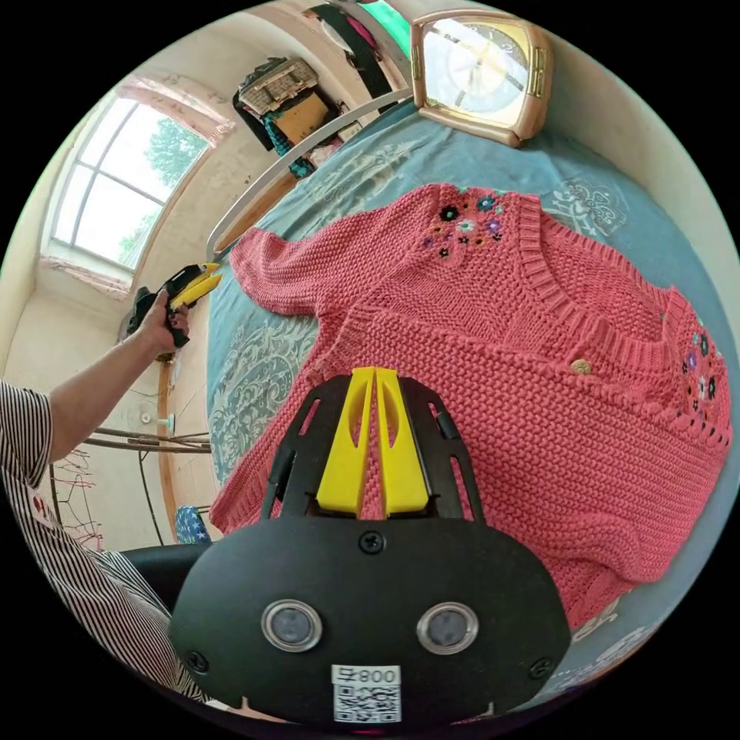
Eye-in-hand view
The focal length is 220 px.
Determine whether the surface at (213, 211) is positioned at a distance of less than 110 cm from the camera. -> Nope
From the camera, how far is the surface at (512, 376) (centimetres)? Reply in plain English. -> The surface at (512, 376) sits about 14.6 cm away.
What's the depth of the surface at (289, 560) in this frame (centimetres)? Reply in plain English. -> Maybe 3.9 cm.
How far would I have to move to get from the surface at (213, 211) to the surface at (512, 376) in a straight line (centimetres)? Reply in plain English. -> Somewhere around 306.6 cm.
distance camera the surface at (242, 385)
Measure in centimetres. Reply in plain English. -> Looks like 35.5 cm.
Of the two, the surface at (260, 357) and the surface at (302, 469), which one is farther back? Reply in plain English. -> The more distant is the surface at (260, 357).
